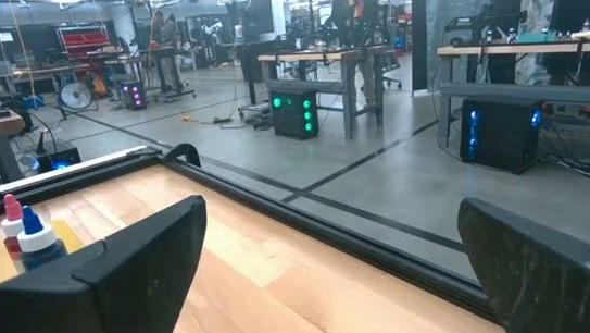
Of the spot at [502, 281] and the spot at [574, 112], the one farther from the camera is the spot at [574, 112].
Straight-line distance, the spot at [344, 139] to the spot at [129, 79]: 3.4 m.
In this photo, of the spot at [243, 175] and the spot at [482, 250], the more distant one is the spot at [243, 175].
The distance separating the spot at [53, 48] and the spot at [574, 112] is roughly 5.6 m.
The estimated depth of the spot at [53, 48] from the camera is 4.5 m.
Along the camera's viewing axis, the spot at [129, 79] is 5.0 m out.
